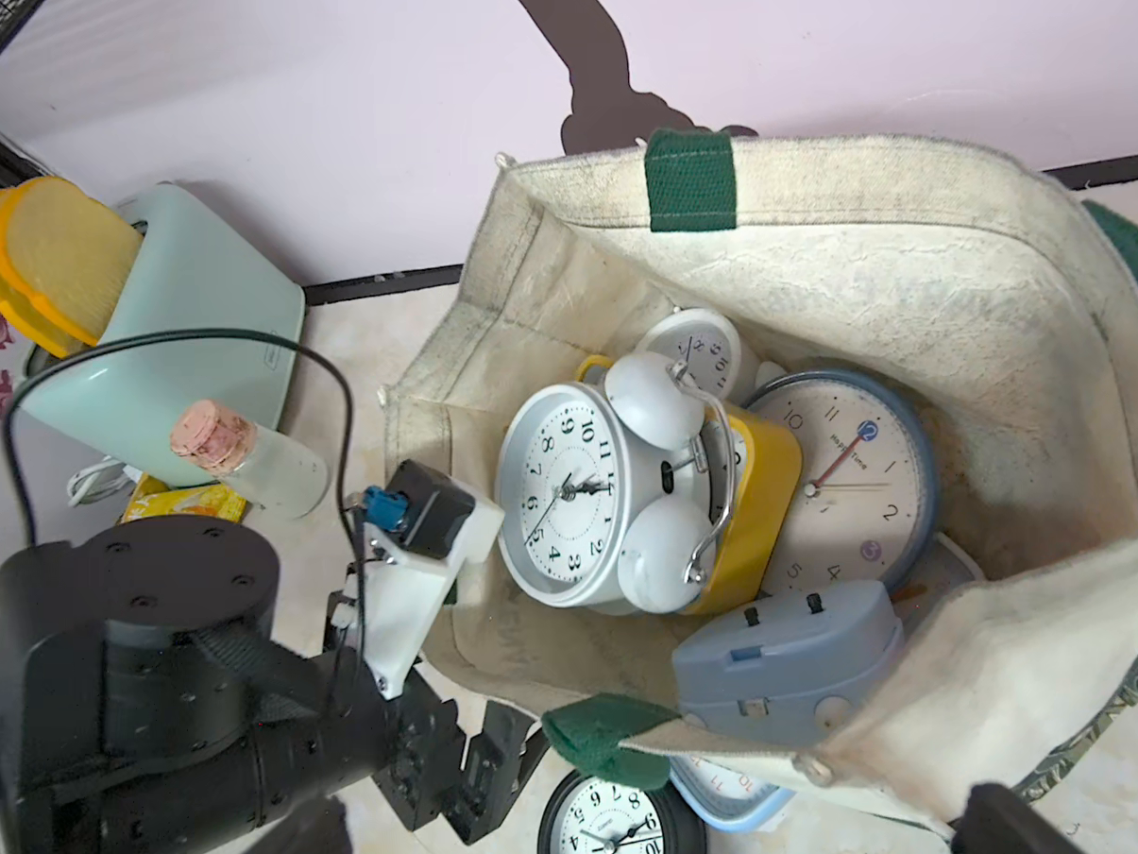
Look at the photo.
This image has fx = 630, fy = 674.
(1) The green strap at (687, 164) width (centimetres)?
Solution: around 4.1 centimetres
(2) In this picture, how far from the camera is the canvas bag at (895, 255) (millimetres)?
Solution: around 261 millimetres
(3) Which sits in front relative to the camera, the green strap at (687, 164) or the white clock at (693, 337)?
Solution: the green strap
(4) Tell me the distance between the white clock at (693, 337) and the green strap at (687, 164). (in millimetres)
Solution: around 91 millimetres
